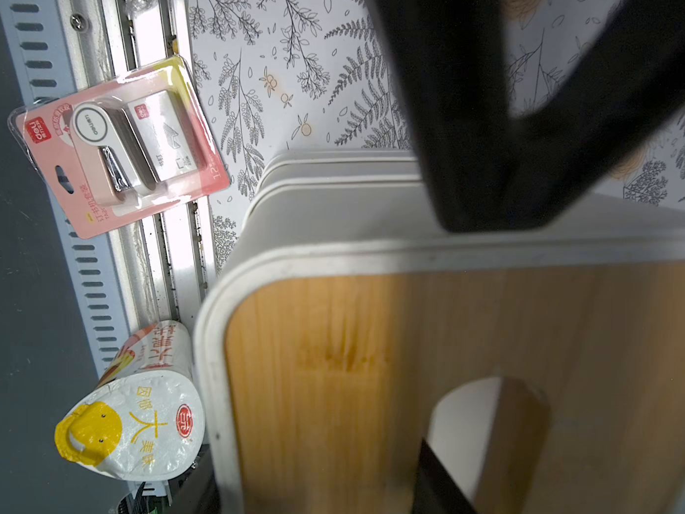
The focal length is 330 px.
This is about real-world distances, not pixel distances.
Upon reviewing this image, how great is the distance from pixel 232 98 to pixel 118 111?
8.5cm

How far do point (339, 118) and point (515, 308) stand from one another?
9.56 inches

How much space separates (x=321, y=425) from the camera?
73 mm

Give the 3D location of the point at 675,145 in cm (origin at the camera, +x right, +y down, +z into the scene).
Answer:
(30.9, -9.7, 34.0)

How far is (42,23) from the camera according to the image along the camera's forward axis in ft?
0.740

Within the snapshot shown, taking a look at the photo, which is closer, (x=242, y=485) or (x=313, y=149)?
(x=242, y=485)

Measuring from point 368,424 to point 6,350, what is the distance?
39.6 cm

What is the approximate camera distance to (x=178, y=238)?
0.288 m

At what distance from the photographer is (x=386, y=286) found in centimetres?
6.5

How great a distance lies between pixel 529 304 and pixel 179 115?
26.2cm

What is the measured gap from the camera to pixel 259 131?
272mm

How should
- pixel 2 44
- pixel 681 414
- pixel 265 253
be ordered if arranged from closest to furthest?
pixel 265 253
pixel 681 414
pixel 2 44

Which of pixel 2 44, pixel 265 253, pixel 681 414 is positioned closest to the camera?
pixel 265 253

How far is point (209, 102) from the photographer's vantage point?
0.260 metres

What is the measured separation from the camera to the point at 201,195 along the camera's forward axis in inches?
10.73

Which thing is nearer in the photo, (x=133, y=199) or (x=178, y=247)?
(x=133, y=199)

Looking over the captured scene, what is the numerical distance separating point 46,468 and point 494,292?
1.626 ft

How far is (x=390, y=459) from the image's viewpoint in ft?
0.262

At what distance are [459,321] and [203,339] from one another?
5.2 cm

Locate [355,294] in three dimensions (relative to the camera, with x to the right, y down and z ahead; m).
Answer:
(0.002, 0.007, 0.064)

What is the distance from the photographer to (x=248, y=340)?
0.064 metres

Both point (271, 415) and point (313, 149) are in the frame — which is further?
point (313, 149)

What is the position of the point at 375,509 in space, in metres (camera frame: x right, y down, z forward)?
(0.008, 0.060, 0.084)
